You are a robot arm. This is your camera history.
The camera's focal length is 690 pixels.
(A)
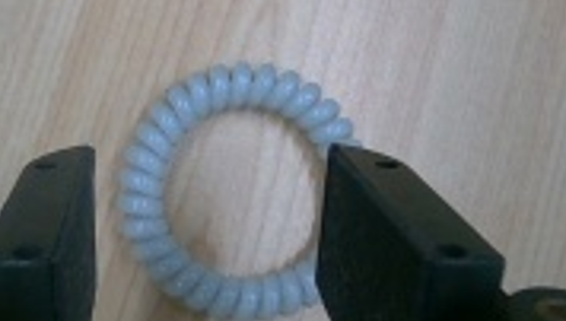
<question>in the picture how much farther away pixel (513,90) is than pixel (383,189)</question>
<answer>The extra depth of pixel (513,90) over pixel (383,189) is 7.1 centimeters.</answer>
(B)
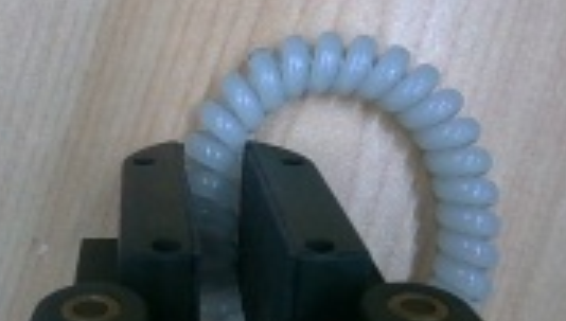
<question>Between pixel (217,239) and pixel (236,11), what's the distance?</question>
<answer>Measured in 3D, the distance from pixel (217,239) to pixel (236,11) is 3.8 centimeters.</answer>
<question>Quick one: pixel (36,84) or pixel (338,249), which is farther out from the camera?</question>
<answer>Given pixel (338,249) and pixel (36,84), the farther one from the lens is pixel (36,84).</answer>
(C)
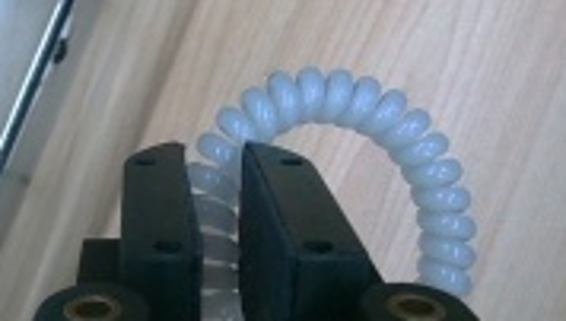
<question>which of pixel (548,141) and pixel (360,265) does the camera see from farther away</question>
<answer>Seen from the camera, of pixel (548,141) and pixel (360,265) the further one is pixel (548,141).</answer>
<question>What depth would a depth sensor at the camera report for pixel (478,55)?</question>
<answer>The depth of pixel (478,55) is 21.2 centimeters.</answer>
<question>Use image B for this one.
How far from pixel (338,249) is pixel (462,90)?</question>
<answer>From pixel (462,90) to pixel (338,249) it is 4.9 centimeters.</answer>
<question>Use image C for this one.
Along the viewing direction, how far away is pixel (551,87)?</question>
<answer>Measured from the camera, pixel (551,87) is 21.4 centimeters away.</answer>
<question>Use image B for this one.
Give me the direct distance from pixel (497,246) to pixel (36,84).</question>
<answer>The distance of pixel (497,246) from pixel (36,84) is about 7.8 centimeters.</answer>
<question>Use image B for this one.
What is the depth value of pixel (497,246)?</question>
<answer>The z-distance from the camera to pixel (497,246) is 11.7 centimeters.</answer>
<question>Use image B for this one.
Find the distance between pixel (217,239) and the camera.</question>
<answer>Looking through the camera, pixel (217,239) is about 9.8 centimeters away.</answer>
